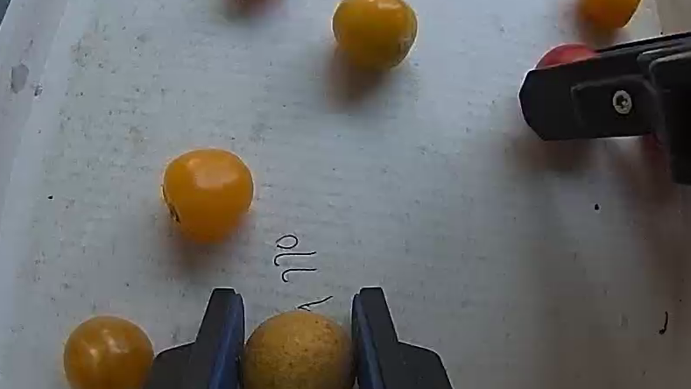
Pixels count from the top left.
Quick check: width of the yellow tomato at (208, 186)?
0.021 m
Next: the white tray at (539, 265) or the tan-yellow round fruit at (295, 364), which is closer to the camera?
the tan-yellow round fruit
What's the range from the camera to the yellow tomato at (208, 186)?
0.122 m
